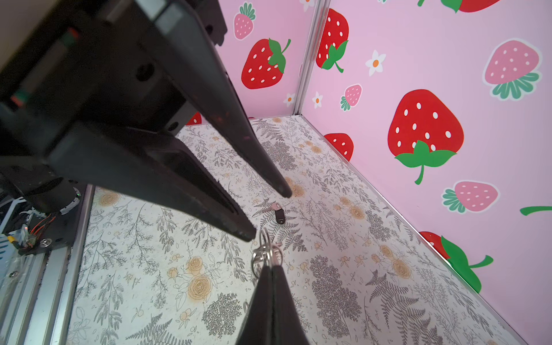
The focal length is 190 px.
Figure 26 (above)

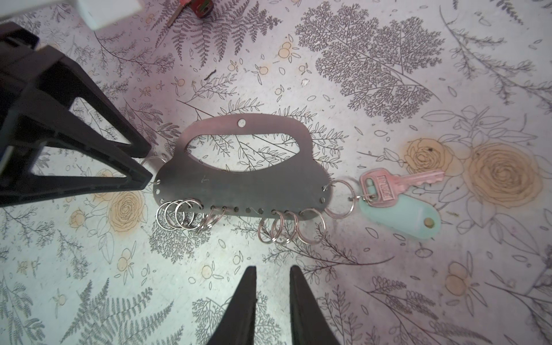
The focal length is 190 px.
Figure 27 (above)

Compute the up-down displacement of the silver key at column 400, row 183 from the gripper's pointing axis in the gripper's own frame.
Up: 0.018 meters

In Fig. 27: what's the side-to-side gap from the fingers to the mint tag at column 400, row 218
Right: 0.087 meters

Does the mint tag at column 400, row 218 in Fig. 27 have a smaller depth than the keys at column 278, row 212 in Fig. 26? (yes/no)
Yes

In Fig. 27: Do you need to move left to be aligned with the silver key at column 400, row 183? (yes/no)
No

